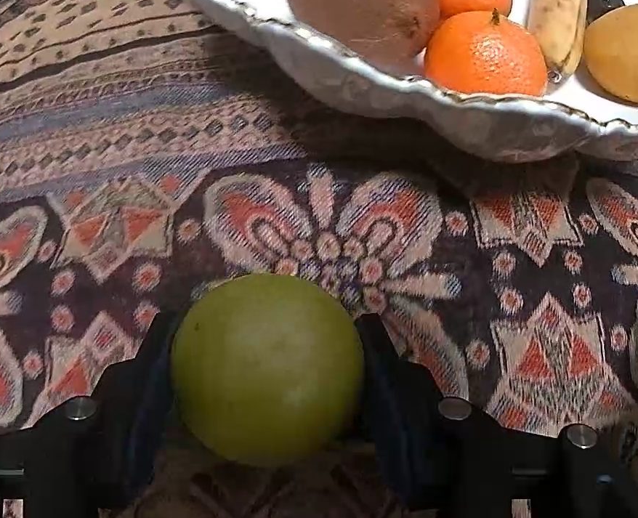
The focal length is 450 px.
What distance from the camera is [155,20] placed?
0.641 feet

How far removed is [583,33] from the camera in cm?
15.6

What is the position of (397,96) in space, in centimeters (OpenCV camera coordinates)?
(2.1, -4.2, 11.0)

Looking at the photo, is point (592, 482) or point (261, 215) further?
point (261, 215)

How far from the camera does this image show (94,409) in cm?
7.3

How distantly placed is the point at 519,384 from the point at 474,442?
0.070 m

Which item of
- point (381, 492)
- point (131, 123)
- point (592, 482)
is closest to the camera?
point (592, 482)

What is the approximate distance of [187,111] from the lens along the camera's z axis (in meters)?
0.171

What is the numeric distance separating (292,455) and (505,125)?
0.301 feet

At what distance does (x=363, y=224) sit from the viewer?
0.152 meters

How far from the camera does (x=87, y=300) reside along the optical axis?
0.138 metres

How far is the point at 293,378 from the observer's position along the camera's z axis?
87 mm

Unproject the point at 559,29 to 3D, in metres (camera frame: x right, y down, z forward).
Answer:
(0.108, -0.094, 0.154)

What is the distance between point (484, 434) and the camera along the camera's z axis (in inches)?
2.89

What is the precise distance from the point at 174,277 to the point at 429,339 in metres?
0.085

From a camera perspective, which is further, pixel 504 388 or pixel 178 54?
pixel 178 54

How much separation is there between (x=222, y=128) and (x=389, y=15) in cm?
7.8
